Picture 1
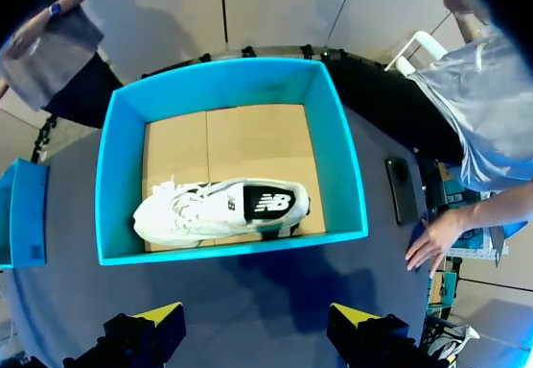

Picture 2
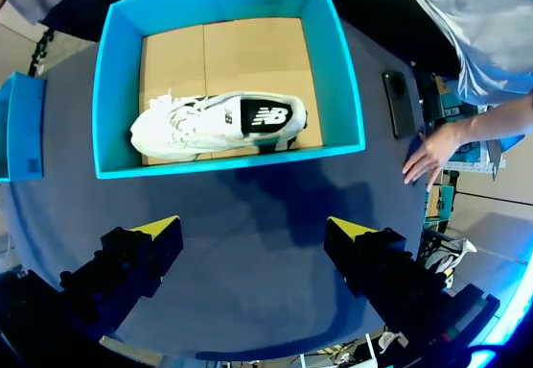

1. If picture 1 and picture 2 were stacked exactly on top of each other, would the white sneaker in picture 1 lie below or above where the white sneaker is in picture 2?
Below.
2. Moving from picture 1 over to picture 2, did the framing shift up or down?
Down.
